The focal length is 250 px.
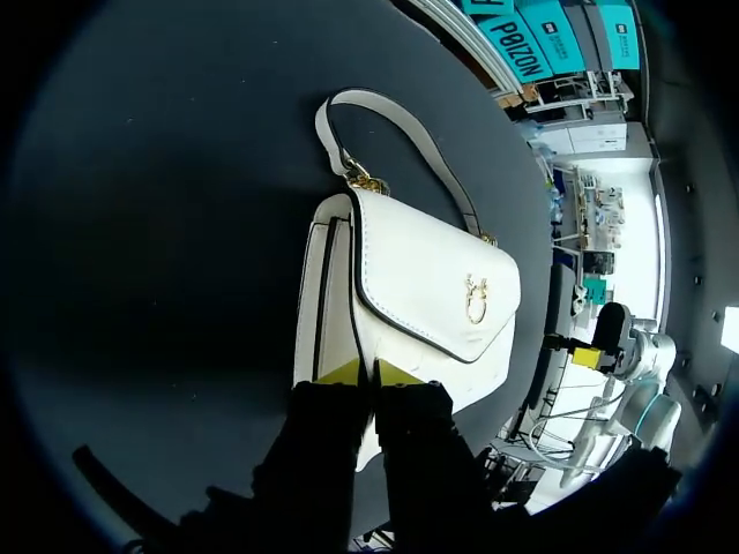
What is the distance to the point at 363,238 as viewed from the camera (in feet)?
0.33

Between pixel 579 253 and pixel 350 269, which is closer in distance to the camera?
pixel 350 269

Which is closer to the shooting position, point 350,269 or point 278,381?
point 350,269

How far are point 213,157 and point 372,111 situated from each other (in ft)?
0.40

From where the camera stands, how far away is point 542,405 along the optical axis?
3.29 meters

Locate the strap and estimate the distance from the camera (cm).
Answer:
(393, 114), 16.5 cm

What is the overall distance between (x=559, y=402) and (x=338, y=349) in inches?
203.42

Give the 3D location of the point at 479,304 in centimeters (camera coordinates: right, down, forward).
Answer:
(7.3, 1.9, 14.9)

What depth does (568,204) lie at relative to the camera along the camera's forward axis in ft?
9.91

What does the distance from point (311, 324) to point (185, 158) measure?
112 millimetres

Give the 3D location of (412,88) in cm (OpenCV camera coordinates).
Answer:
(4.3, -18.2, 18.4)

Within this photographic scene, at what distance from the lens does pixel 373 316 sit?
0.343 ft

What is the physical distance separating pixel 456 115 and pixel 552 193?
12.869 ft

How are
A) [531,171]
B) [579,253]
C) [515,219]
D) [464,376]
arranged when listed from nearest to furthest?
[464,376] < [515,219] < [531,171] < [579,253]

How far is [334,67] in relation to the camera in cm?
13.3

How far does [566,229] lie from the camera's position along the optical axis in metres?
3.11

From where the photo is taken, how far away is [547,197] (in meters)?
0.57

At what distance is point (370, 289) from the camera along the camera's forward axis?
0.329ft
